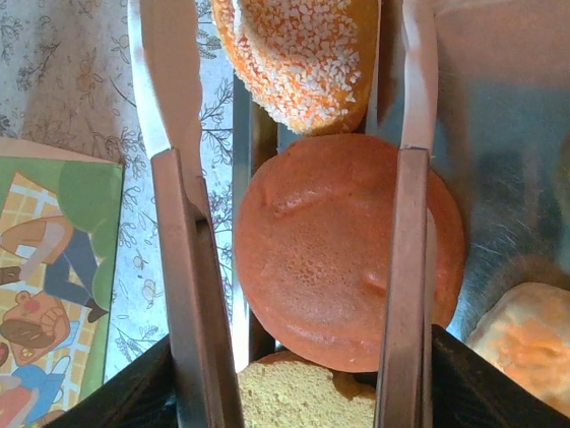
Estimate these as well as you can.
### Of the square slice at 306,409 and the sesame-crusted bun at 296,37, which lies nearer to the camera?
the sesame-crusted bun

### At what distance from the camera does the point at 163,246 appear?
about 8.5 cm

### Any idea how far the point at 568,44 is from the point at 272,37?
about 10.7 cm

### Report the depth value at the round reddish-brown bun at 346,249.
about 13.0 cm

